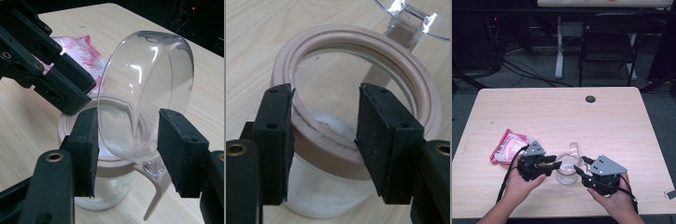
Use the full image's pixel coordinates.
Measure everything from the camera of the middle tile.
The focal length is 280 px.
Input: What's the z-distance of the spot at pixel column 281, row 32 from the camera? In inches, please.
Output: about 10.5 inches
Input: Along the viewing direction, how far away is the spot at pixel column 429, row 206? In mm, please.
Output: about 73 millimeters
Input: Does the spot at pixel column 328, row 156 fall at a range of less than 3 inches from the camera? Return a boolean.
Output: false
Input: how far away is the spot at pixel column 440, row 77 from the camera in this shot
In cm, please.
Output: about 29.3 centimeters
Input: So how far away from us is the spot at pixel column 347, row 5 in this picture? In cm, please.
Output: about 31.9 centimeters
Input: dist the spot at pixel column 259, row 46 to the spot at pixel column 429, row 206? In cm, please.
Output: about 21.7 centimeters
